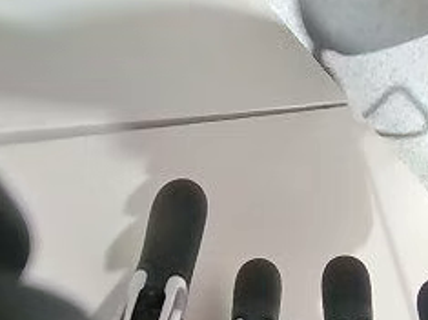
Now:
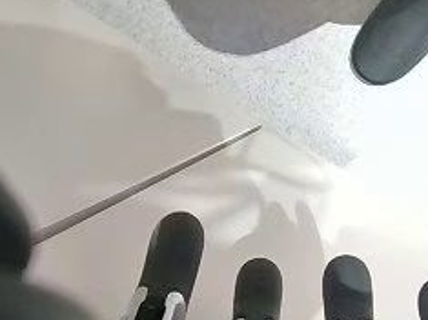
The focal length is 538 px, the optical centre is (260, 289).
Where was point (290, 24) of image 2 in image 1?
[414, 7]
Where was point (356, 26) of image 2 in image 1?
out of view
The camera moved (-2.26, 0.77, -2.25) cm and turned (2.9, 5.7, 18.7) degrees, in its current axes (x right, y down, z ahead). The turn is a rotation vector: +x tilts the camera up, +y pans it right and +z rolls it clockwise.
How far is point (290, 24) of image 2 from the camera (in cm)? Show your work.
Match in image 1: (414, 7)
Lens distortion: small
With the camera's turn undone = (414, 7) rotated by (-2.9, -5.7, -18.7) degrees = (266, 20)
Shift in x = 266 - 290 = -24 px
Pixels from centre = 266 - 260 = 6 px
Depth = (focal length · move right - pixels from centre · move ahead) / shift = (538 · (-2.26) - 6 · (-2.25)) / (-24) = (-1215.88 - (-13.5)) / (-24) = -1202.38 / (-24) = 50.1 cm
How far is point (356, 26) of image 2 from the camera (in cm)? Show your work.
Match in image 1: out of view, so can't triangulate
Estimated depth ≈ 50.6 cm
